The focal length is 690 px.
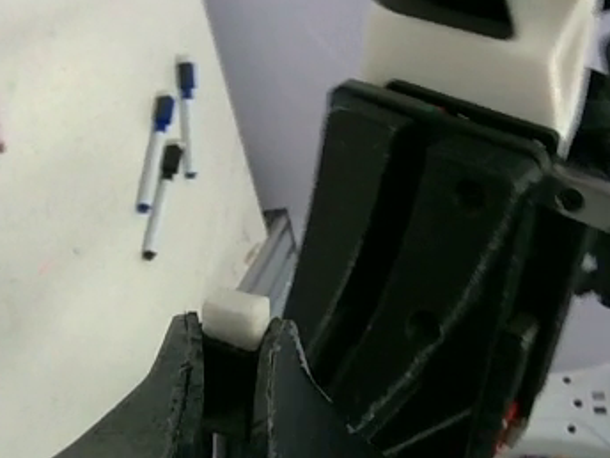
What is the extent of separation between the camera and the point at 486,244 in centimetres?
16.1

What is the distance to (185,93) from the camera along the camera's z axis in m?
0.617

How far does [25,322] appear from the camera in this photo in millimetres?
414

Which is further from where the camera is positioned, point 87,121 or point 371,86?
point 87,121

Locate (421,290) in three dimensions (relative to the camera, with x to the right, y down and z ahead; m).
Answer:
(0.028, 0.015, 0.169)

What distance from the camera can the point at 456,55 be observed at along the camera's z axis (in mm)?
175

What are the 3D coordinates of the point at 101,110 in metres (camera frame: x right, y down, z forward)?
(-0.149, -0.087, 0.503)

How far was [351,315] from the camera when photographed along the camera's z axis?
0.179 metres

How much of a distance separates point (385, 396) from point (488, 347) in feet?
0.106

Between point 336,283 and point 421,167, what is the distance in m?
0.037

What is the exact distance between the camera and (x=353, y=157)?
177mm

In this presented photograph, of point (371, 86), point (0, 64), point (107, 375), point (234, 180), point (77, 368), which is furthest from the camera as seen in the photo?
point (234, 180)

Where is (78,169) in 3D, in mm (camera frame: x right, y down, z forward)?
(-156, -41, 473)

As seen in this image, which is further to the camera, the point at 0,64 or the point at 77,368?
the point at 77,368

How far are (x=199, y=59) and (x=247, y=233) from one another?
189 mm

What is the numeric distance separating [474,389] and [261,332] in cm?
8.2

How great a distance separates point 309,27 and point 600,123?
0.550m

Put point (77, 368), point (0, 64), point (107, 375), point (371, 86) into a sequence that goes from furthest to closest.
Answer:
point (107, 375), point (77, 368), point (0, 64), point (371, 86)

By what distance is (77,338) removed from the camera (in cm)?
46.0

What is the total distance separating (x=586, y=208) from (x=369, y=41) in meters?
0.071

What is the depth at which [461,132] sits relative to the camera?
17.0 centimetres

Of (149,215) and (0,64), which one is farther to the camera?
(149,215)

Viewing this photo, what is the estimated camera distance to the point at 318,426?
9.0cm
